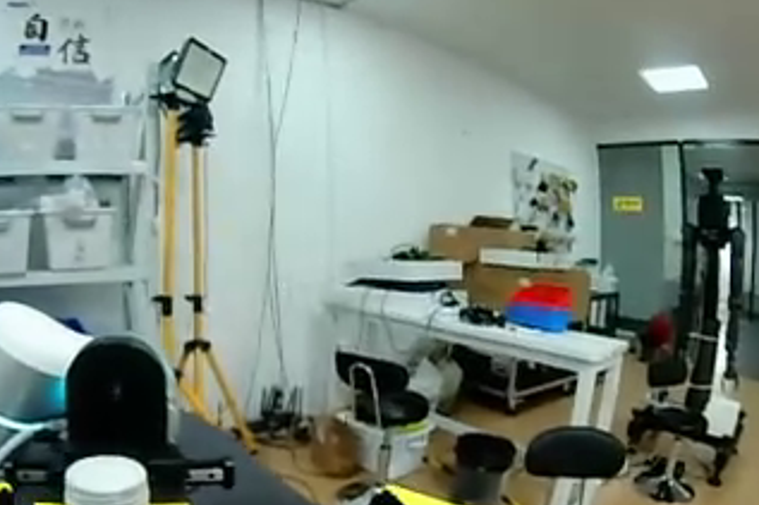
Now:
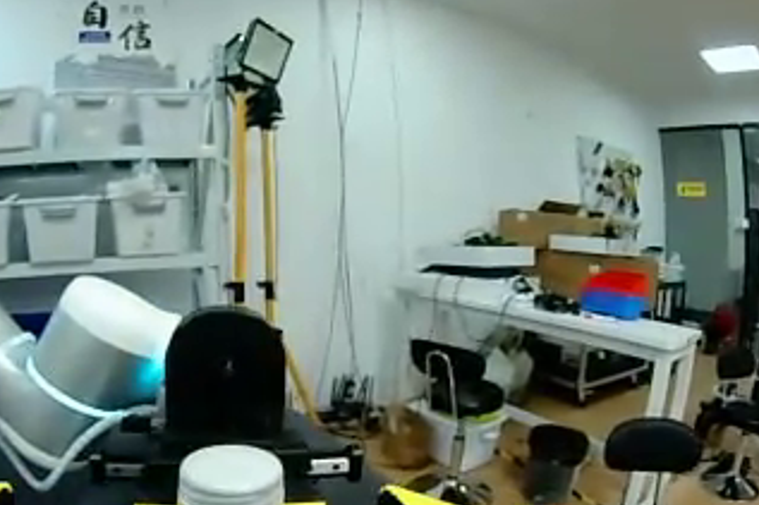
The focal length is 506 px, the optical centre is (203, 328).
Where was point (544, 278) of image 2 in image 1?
[472, 292]
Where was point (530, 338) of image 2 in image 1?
[459, 350]
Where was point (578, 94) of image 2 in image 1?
[514, 111]
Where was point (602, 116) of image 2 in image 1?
[538, 132]
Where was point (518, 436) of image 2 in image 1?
[445, 445]
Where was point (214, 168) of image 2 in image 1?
[144, 184]
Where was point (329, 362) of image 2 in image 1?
[258, 374]
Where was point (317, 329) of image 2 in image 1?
[245, 341]
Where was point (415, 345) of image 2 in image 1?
[340, 358]
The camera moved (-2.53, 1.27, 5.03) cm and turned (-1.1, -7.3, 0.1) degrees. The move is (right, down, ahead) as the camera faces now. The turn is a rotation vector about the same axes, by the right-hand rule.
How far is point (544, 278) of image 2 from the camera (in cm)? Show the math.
In image 1: (472, 292)
Lens distortion: too large to triangulate
Depth: about 245.9 cm
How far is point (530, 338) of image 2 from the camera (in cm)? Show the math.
In image 1: (459, 350)
Lens distortion: too large to triangulate
Depth: about 265.1 cm
